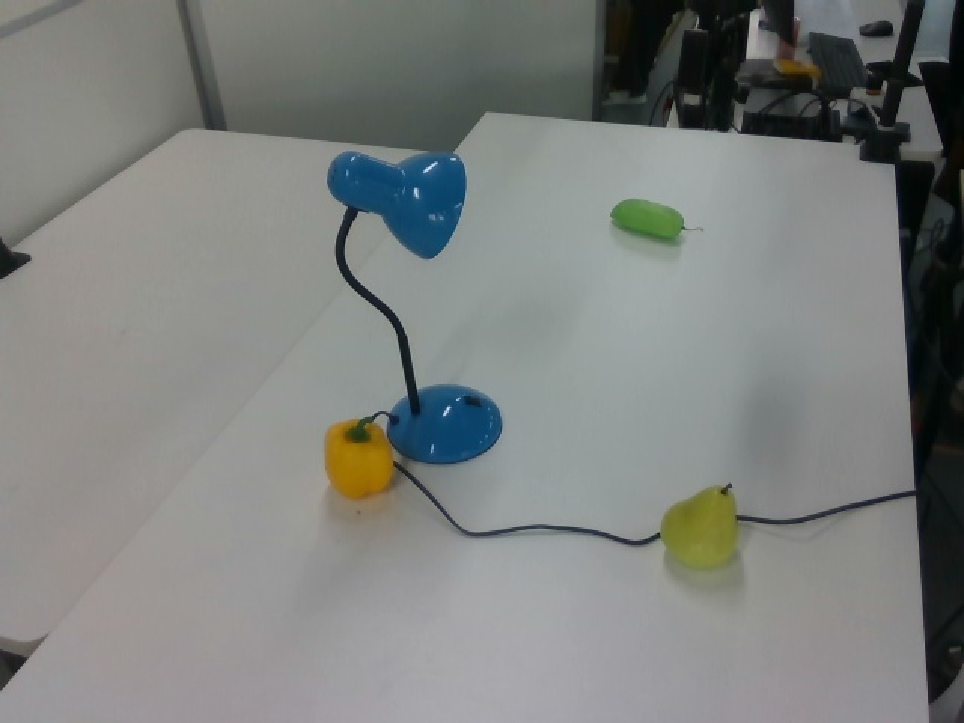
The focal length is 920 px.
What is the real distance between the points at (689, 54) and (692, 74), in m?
0.04
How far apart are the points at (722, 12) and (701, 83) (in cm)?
7.3
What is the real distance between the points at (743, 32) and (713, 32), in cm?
9.9
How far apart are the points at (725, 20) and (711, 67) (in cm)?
5.1
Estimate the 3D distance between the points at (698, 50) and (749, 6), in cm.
7.3
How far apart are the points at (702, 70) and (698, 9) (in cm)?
6.5
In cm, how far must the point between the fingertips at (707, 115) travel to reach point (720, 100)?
4.4
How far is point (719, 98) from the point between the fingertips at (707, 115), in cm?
4.4
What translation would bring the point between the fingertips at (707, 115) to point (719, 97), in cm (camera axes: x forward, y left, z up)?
2.7, -2.1, 2.8
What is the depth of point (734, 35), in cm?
98.7
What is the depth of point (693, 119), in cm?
98.8
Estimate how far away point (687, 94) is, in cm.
97.7
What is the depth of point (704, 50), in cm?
93.5
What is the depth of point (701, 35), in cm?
93.4
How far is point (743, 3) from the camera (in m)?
0.94
